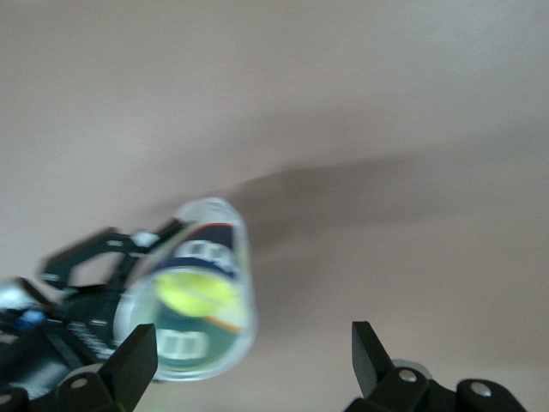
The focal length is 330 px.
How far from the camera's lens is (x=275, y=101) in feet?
1.20

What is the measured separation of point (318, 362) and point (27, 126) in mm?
536

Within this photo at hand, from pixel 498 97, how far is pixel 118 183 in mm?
458

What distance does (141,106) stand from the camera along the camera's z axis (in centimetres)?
41.0

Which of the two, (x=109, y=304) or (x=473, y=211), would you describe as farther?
(x=473, y=211)

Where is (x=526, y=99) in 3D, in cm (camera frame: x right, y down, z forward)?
(23.1, -10.0, 30.4)

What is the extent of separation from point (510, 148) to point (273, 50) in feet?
0.84

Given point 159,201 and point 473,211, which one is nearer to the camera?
point 473,211

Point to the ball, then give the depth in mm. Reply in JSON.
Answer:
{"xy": [197, 292], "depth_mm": 236}

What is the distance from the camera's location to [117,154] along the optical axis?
1.457 ft

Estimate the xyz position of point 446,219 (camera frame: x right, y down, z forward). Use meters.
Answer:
(0.187, 0.013, 0.363)

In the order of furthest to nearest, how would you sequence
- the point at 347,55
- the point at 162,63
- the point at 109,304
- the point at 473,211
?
1. the point at 162,63
2. the point at 473,211
3. the point at 347,55
4. the point at 109,304

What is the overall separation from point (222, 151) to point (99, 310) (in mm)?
224

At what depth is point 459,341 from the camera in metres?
0.41

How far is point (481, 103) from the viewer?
1.032 ft

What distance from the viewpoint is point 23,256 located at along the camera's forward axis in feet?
1.80

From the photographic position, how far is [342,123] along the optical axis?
35.5 centimetres

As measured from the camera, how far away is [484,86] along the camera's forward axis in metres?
0.31
